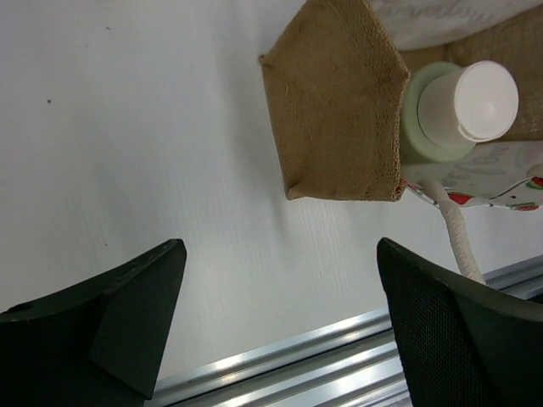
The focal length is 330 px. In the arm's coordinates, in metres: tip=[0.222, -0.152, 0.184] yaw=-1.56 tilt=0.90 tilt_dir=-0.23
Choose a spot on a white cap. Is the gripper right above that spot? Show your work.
White cap: pixel (468, 105)
Spot straight below the gripper: (229, 222)
Gap right in the picture ≈ 0.120 m
Gap up in the picture ≈ 0.076 m
Picture right, in the arm's axes = (cos(yaw), sin(yaw)) = (cos(-1.56), sin(-1.56)) = (0.011, -1.000)
Picture up, in the arm's axes = (-sin(yaw), cos(yaw)) = (1.000, 0.011)
Move = gap right · picture right + gap up · picture up = 0.120 · (0.011, -1.000) + 0.076 · (1.000, 0.011) = (0.077, -0.119) m
Target = tip + move = (0.222, -0.152) + (0.077, -0.119) = (0.299, -0.271) m
Length of the move = √(0.077² + (-0.119)²) = 0.142 m
Lined up (within 0.02 m)? 0.142 ≥ 0.02, so no
